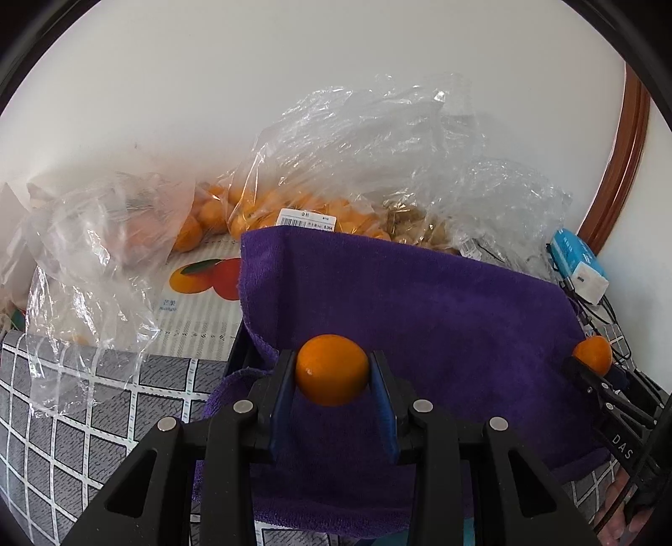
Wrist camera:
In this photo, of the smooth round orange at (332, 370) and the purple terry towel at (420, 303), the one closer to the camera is the smooth round orange.
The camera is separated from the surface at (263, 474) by 0.108 m.
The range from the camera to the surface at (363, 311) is 0.205 m.
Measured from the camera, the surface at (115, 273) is 0.152 m away.
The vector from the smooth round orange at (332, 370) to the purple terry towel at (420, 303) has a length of 0.143 m.
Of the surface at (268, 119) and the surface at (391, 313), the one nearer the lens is the surface at (391, 313).
